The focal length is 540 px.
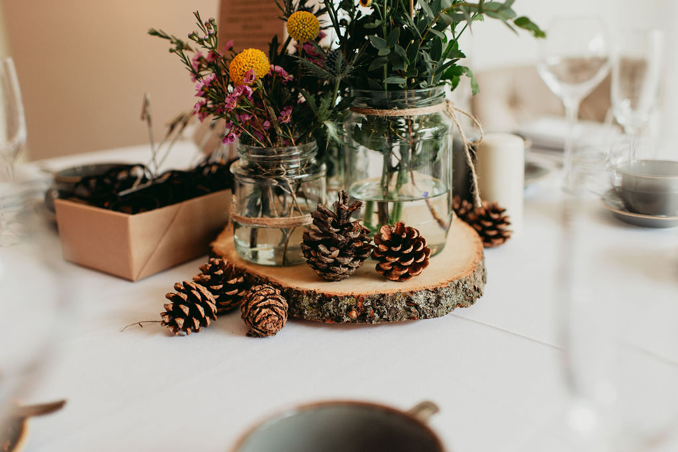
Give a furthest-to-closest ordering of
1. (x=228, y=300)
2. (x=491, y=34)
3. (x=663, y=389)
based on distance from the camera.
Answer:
(x=491, y=34)
(x=228, y=300)
(x=663, y=389)

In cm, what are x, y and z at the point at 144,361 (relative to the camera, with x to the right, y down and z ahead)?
(-18, 13, 50)

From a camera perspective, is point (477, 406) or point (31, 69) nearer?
point (477, 406)

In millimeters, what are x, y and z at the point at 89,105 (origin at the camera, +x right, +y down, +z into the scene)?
(-869, -419, 1884)

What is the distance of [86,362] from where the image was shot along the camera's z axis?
0.50 m

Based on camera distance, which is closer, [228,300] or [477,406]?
[477,406]

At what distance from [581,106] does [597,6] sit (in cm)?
101

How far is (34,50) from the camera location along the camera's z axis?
2.07 m

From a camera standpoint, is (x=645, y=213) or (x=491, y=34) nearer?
(x=645, y=213)

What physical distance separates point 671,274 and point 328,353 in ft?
0.96

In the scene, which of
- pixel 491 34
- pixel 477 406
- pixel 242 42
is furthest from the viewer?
pixel 491 34

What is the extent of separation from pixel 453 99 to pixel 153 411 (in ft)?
2.83

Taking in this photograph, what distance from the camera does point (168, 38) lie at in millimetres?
620

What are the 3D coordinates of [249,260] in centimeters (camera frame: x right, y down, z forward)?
(-11, 4, 65)

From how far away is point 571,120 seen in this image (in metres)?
0.99

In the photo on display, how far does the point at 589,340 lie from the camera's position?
0.78ft

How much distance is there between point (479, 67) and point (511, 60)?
0.31 metres

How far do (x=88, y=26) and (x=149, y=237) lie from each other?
1399 millimetres

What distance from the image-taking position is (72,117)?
2.01 meters

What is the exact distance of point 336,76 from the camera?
568 mm

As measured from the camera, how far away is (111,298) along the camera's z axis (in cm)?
64

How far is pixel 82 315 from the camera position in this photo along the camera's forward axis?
23.5 inches

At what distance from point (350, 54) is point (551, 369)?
37cm
